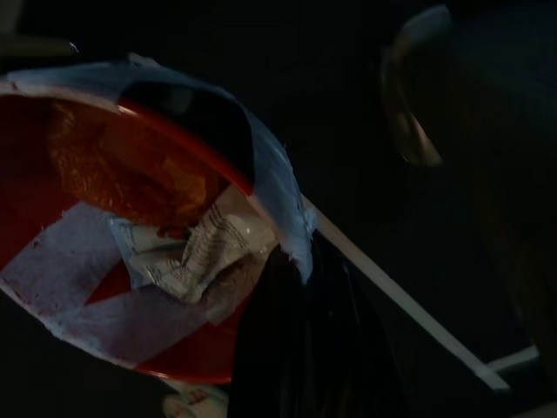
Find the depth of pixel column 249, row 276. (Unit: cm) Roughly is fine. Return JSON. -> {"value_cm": 14}
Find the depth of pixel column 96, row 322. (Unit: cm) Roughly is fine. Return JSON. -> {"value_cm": 13}
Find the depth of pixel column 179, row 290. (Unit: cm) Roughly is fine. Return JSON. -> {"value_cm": 14}
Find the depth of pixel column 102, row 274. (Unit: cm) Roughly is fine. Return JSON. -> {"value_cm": 14}
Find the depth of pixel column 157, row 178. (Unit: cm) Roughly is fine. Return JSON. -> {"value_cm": 13}
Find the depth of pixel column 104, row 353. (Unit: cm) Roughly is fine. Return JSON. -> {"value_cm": 12}
